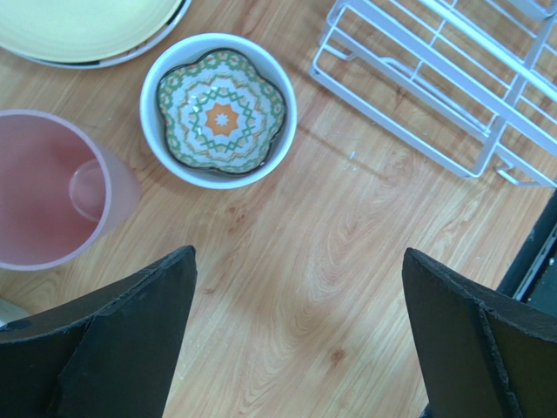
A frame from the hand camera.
what depth is point <34, 132> at
A: 199.1 cm
B: 23.8 cm
C: 98.1 cm
D: 48.4 cm
B
Roughly how much farther back than the frosted pink tumbler at <22, 186> is the small white bowl at <221, 112>?
A: 27.2 cm
B: 2.8 cm
C: 12.7 cm
D: 6.0 cm
D
closest to cam between point <332, 102> and point <439, 57>?
A: point <439, 57>
B: point <332, 102>
A
How far does the frosted pink tumbler at <22, 186> sit from the small white bowl at <221, 112>?
A: 3.6 cm
B: 7.5 cm
C: 15.7 cm
C
Is the separation between point <383, 291> and the camera under 72 cm?
A: No
B: Yes
B
Check whether point <549, 398> lies at a greater depth than point <354, 27>.
A: Yes
B: No
B
